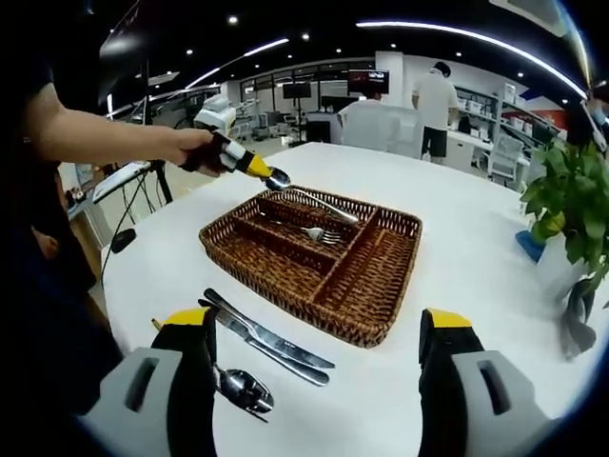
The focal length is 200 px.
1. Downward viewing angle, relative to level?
About 35 deg.
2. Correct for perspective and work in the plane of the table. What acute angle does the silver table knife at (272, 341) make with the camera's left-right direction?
About 33 deg.
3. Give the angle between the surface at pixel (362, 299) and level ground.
About 1 deg.
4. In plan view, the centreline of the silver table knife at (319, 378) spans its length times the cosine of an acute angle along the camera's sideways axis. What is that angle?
About 32 deg.
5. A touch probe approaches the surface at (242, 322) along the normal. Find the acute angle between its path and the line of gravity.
About 0 deg.
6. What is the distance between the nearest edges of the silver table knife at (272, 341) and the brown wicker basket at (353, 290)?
About 3.1 cm.
